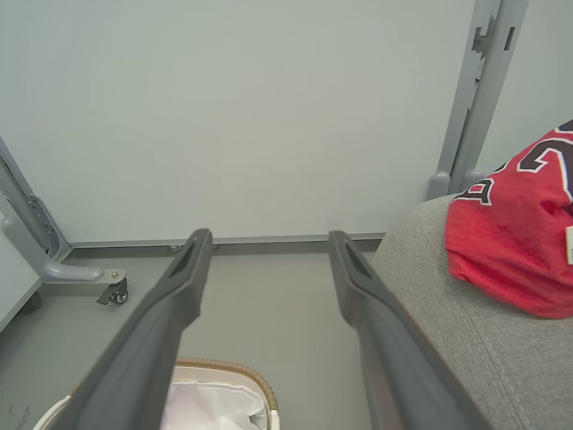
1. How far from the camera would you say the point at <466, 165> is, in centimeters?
About 63.2 centimeters.
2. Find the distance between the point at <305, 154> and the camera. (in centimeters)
About 62.3 centimeters.
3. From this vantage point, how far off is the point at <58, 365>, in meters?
About 0.561 meters.
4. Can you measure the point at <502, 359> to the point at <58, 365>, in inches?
About 29.6 inches.
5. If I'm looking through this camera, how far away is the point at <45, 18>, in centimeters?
About 46.5 centimeters.
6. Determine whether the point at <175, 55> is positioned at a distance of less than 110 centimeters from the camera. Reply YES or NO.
YES.
